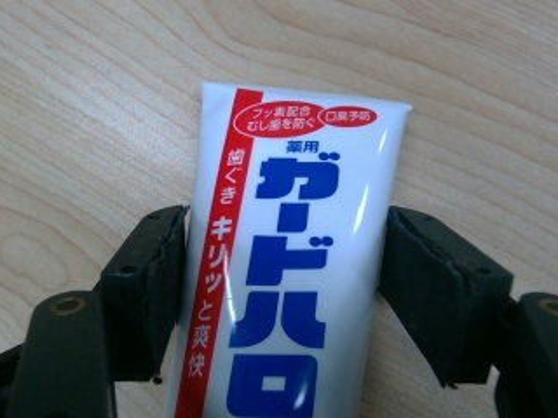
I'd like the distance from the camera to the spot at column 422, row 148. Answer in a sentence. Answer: The spot at column 422, row 148 is at a depth of 12.0 cm.
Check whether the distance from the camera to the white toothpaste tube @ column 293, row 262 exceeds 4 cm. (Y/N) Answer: Y
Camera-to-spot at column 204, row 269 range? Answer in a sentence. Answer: The range from the camera to the spot at column 204, row 269 is 7.6 cm.
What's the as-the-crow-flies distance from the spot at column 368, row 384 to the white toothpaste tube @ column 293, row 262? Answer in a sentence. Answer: From the spot at column 368, row 384 to the white toothpaste tube @ column 293, row 262 it is 5.3 cm.
